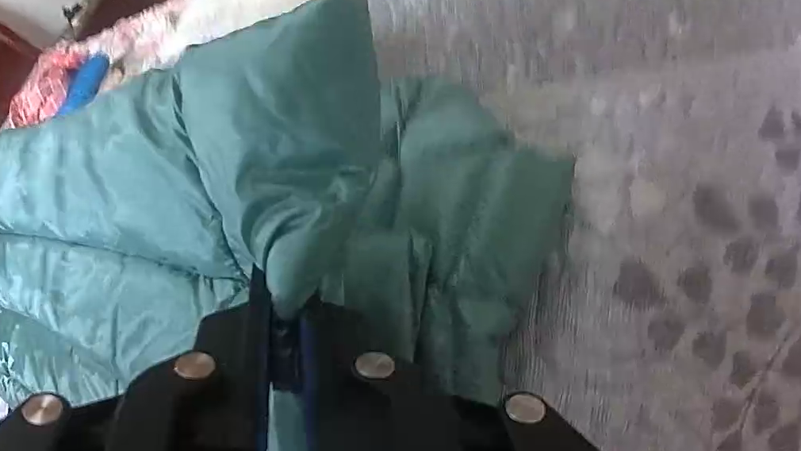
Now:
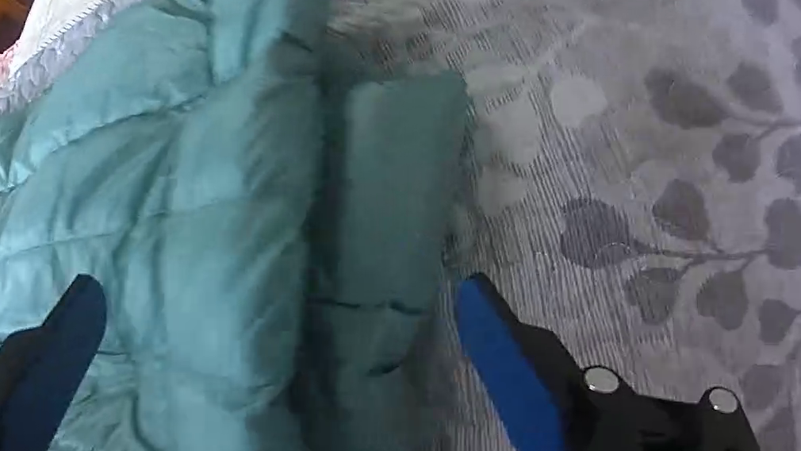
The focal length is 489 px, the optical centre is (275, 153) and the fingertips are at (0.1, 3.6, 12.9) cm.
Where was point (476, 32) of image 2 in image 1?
[590, 131]
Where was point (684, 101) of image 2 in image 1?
[716, 211]
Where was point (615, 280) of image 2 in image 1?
[643, 319]
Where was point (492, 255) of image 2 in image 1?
[569, 285]
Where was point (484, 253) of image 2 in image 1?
[564, 282]
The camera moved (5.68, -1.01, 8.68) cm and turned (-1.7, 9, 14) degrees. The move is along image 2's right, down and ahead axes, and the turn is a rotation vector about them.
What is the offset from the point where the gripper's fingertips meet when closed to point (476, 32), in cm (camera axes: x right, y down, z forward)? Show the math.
Same point in image 1: (590, 131)
Lens distortion: too large to triangulate
Depth ≈ 21.5 cm
Right of the camera ≈ 9.6 cm
Down from the camera ≈ -5.8 cm
Offset = (right, down, depth) - fingertips = (9.6, -5.8, 21.5) - (0.1, 3.6, 12.9) = (9.5, -9.4, 8.6) cm
If I closed now, would that point be between the fingertips? no
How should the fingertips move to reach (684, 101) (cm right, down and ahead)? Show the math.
Same point in image 1: (716, 211)
Lens distortion: too large to triangulate
Depth ≈ 14.5 cm
Right of the camera ≈ 16.5 cm
Down from the camera ≈ -2.1 cm
Offset = (right, down, depth) - fingertips = (16.5, -2.1, 14.5) - (0.1, 3.6, 12.9) = (16.4, -5.7, 1.6) cm
If I closed now, would that point be between the fingertips? no
